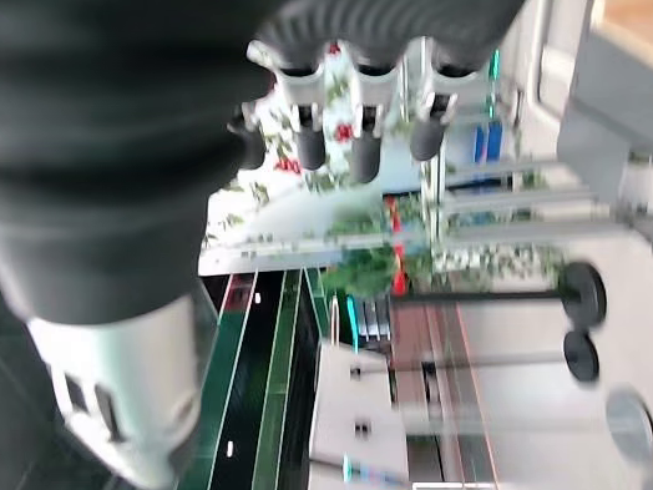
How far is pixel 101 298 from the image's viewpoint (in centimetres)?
8.0

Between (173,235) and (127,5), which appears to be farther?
(173,235)

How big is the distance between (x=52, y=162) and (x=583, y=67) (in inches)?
29.97

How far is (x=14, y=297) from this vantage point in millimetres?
78

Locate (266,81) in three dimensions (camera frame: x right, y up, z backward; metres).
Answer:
(-0.012, 0.032, -0.079)

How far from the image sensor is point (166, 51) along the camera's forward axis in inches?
2.28

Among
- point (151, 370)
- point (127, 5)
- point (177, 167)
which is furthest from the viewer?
point (151, 370)

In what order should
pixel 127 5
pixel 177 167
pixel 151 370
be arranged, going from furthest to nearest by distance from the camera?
1. pixel 151 370
2. pixel 177 167
3. pixel 127 5

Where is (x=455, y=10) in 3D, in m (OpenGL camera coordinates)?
(0.027, 0.049, -0.085)

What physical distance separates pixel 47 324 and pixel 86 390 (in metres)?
0.03

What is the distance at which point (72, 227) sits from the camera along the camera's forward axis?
0.220ft

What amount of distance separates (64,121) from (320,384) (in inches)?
44.81

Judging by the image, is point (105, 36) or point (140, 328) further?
point (140, 328)

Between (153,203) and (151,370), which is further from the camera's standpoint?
(151,370)

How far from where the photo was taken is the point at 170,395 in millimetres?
117

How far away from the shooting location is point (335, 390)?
1120mm

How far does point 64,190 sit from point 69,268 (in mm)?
18

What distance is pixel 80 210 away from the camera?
0.213 feet

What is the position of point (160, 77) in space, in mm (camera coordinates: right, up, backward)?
(-25, 25, -59)

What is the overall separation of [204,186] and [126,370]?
53 mm

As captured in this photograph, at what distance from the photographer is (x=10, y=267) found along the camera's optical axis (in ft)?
0.23

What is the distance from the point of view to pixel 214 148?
0.245ft
